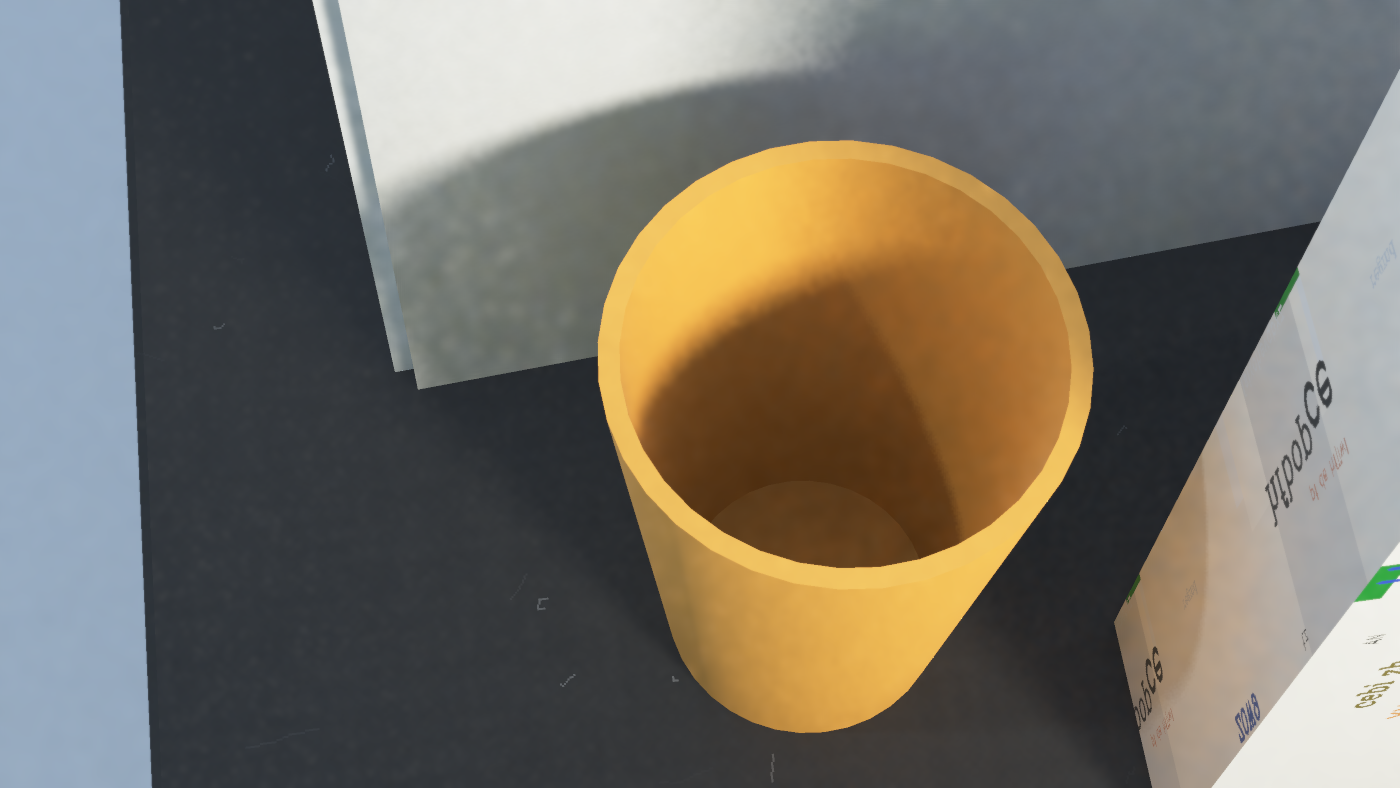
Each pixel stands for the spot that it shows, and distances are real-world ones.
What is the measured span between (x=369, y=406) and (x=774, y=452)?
0.075 m

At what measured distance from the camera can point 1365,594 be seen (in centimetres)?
30.3

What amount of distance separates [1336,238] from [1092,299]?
0.165 metres

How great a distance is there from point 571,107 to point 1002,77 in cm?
7.0

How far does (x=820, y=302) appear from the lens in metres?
0.388

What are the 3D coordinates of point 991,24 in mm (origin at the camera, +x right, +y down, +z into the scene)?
(44, -56, 376)

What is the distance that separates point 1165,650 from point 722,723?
77mm

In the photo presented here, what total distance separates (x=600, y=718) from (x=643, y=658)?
0.013 metres

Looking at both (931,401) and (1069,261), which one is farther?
(1069,261)

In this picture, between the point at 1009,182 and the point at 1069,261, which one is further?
the point at 1069,261

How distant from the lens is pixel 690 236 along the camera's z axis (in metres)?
0.357

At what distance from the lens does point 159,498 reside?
17.31 inches

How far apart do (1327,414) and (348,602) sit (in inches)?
7.49

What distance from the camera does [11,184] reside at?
1284 millimetres

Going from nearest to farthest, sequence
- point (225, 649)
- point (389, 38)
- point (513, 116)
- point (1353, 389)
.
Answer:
point (1353, 389) → point (389, 38) → point (513, 116) → point (225, 649)

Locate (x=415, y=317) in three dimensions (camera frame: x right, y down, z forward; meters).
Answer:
(-0.048, -0.013, 0.423)

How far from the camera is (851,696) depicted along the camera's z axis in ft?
1.306

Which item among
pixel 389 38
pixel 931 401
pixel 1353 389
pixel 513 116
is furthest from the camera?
pixel 931 401

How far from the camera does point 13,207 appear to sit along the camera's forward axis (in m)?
1.278

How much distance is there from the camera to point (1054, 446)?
1.108ft

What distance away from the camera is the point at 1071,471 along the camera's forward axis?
0.445m

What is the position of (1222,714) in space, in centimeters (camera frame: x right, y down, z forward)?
(7.8, 4.8, 37.1)
